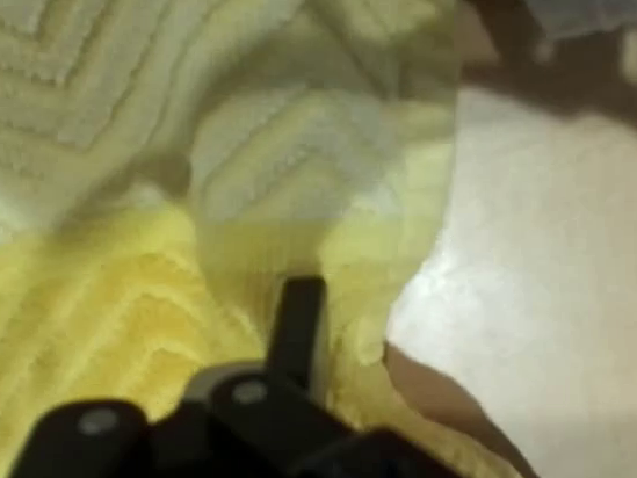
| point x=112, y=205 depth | 175 mm |
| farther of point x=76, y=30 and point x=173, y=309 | point x=173, y=309 |
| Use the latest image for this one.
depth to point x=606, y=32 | 176 mm |
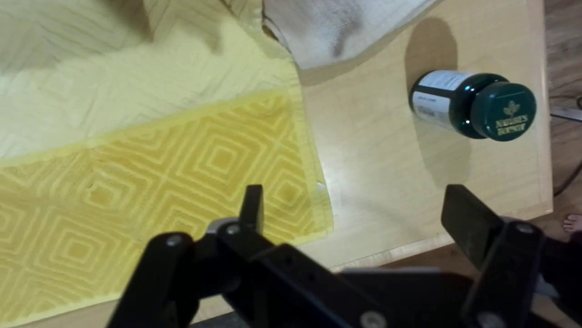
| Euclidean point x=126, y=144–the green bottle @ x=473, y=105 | 287 mm |
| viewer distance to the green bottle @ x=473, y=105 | 237 mm |
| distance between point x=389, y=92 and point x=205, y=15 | 182 mm |
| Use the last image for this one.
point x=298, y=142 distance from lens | 324 mm |
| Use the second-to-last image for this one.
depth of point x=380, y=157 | 169 mm |
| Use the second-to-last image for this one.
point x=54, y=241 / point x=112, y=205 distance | 13 mm |
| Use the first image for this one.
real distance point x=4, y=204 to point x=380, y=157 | 73 mm |
